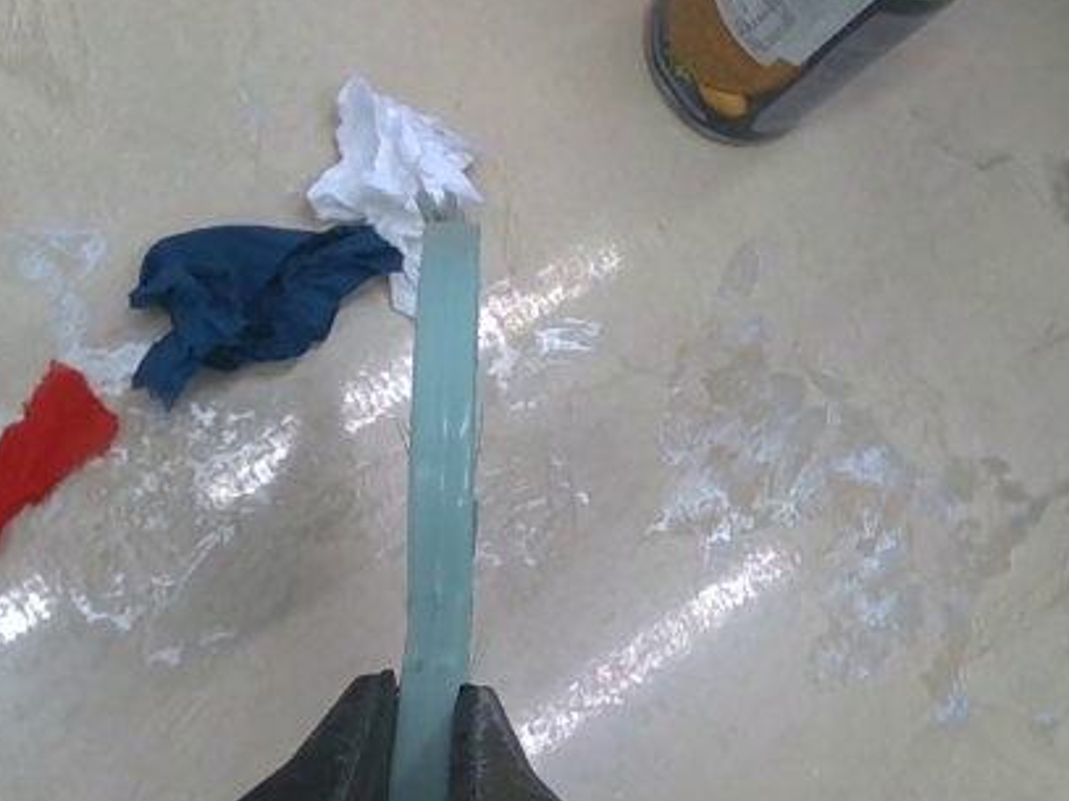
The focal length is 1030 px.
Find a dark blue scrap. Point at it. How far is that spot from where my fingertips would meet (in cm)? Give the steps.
Where the fingertips would meet: at (425, 705), depth ≈ 14.8 cm
Dark blue scrap: at (250, 292), depth ≈ 32.2 cm
Forward = object depth − fingertip depth = 32.2 − 14.8 = 17.4 cm
Right of the fingertips ≈ -6.4 cm
Down from the fingertips ≈ -10.1 cm
Total distance = √(forward² + right² + down²) = √(17.4² + (-6.4)² + (-10.1)²) = 21.1 cm
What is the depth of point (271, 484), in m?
0.342
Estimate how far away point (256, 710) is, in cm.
33.8
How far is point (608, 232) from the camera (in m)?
0.378
